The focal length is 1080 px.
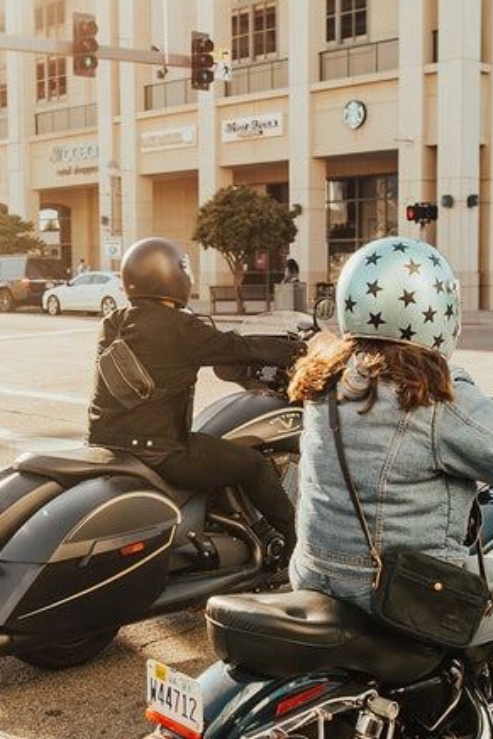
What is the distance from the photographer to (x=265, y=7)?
138 ft

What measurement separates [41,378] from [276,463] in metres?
9.94

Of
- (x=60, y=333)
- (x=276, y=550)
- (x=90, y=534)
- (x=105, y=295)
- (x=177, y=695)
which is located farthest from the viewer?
(x=105, y=295)

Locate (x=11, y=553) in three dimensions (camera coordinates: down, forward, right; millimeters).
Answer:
(687, 4016, -880)

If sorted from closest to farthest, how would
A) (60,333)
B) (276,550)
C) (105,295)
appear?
(276,550) → (60,333) → (105,295)

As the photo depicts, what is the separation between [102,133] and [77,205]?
9.38m

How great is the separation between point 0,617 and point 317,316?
2.04 m

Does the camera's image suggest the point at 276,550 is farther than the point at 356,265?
Yes

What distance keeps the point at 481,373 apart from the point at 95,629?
11553 mm

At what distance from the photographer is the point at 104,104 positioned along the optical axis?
42962mm

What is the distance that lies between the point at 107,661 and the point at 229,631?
7.73 feet

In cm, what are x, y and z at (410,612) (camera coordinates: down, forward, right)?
(58, 256, 39)

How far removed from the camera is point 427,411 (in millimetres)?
2651

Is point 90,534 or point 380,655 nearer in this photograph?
point 380,655

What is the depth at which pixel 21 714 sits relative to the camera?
4.12m

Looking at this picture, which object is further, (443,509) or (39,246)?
(39,246)

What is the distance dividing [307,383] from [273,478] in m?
2.26

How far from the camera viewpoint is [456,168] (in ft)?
104

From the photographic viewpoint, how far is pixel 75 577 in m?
4.05

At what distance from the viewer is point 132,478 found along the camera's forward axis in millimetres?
4364

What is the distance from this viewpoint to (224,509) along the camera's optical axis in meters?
4.98

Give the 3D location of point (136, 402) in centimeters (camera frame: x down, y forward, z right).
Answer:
(14, 458, -47)

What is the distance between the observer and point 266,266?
41.0 m
